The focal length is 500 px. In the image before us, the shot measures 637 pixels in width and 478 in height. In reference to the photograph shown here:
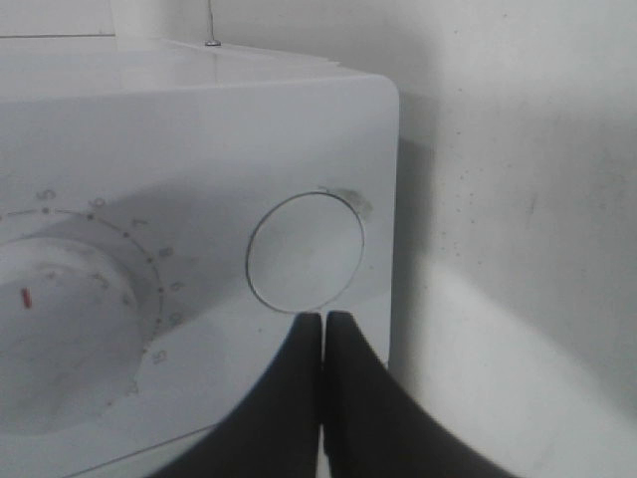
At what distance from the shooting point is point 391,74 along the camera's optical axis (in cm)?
16.3

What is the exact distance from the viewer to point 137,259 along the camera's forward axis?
115mm

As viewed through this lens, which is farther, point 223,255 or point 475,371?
point 475,371

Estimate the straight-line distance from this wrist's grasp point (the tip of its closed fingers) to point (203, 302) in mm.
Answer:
32

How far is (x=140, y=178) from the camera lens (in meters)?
0.110

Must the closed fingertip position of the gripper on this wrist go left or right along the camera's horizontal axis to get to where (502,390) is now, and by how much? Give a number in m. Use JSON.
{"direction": "right", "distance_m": 0.051}

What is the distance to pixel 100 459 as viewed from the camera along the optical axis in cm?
12.8

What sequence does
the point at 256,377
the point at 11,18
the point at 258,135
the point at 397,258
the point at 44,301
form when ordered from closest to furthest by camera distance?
the point at 44,301
the point at 258,135
the point at 256,377
the point at 397,258
the point at 11,18

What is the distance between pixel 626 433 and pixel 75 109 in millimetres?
133

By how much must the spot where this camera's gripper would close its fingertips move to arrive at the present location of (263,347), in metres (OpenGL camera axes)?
(-0.016, -0.004, -0.019)

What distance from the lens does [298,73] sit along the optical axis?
13.5 cm

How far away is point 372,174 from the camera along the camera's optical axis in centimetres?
13.7

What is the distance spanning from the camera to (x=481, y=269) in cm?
14.0

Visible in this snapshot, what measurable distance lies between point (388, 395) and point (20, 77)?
114mm

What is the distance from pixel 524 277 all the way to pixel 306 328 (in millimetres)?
58

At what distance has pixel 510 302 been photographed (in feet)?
0.432

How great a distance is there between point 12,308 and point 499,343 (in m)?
0.117

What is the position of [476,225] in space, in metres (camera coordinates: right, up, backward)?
(0.044, -0.002, -0.139)

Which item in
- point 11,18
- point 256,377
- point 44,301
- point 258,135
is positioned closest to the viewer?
point 44,301

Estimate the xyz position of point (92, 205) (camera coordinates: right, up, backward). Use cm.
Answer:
(-4.8, 0.3, -10.7)

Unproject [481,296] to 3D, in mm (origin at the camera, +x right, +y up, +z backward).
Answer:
(46, -22, -142)

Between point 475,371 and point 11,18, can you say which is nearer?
point 475,371

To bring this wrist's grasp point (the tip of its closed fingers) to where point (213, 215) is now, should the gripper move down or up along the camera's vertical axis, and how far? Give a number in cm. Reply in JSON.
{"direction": "up", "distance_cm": 3.2}

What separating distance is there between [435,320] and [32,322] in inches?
4.57

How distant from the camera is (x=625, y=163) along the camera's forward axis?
9.7 cm
